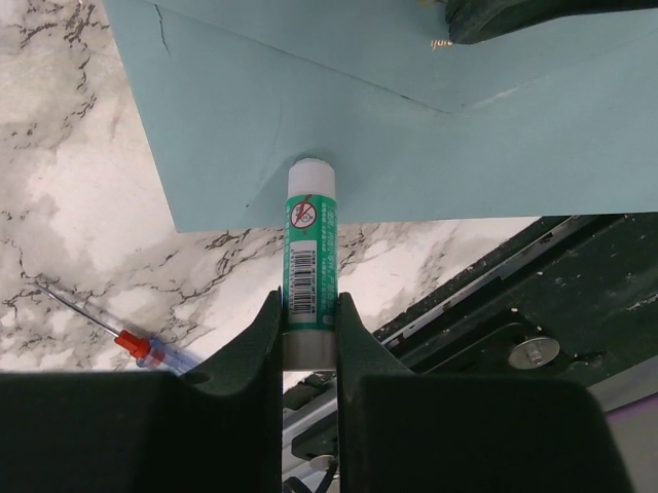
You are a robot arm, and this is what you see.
which farther the spot at (26, 53) vs the spot at (621, 164) ... the spot at (621, 164)
Euclidean the spot at (621, 164)–the spot at (26, 53) ... 0.224 metres
farther object (the spot at (251, 354) | the spot at (327, 161)) ... the spot at (327, 161)
